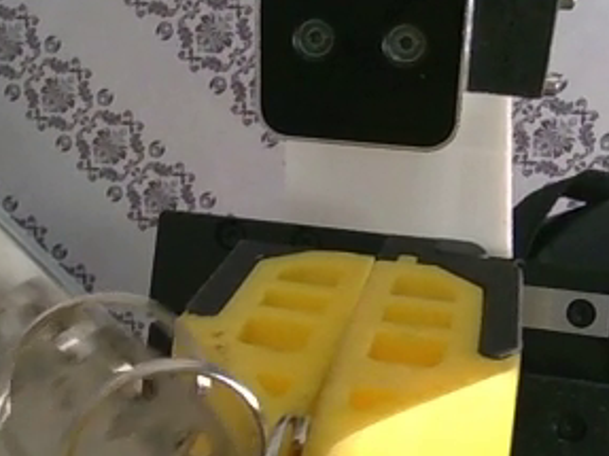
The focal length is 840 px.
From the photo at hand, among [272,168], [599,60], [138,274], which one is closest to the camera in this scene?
[599,60]

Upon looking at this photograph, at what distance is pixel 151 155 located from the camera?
2.283 feet

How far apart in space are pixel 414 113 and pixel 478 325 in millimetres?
61

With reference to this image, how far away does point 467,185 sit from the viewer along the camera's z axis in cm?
18.1

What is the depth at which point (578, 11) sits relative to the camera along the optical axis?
1.982 ft

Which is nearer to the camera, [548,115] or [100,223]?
[548,115]

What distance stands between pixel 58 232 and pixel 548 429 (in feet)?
2.038

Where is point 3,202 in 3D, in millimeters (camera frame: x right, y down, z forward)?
(-264, -22, 732)

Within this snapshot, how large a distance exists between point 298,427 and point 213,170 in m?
0.599

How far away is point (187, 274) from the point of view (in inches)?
7.07

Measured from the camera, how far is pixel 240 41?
0.655m

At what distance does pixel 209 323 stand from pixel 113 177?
60.2 centimetres

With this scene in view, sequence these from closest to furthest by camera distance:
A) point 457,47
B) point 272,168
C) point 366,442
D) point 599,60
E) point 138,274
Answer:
point 366,442 < point 457,47 < point 599,60 < point 272,168 < point 138,274

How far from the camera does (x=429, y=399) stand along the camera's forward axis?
0.106 m

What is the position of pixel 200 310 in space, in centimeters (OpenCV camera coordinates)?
(-1.6, 1.3, 13.1)

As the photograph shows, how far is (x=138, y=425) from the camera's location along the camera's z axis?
0.108 m

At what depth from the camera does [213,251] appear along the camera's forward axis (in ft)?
0.587

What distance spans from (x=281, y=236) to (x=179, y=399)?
73mm

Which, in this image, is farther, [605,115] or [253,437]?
[605,115]

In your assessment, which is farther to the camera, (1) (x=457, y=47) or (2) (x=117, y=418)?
(1) (x=457, y=47)

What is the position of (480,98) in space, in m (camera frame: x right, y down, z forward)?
(0.037, -0.027, 0.176)

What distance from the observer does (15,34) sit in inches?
27.00

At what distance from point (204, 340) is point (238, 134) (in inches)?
22.26
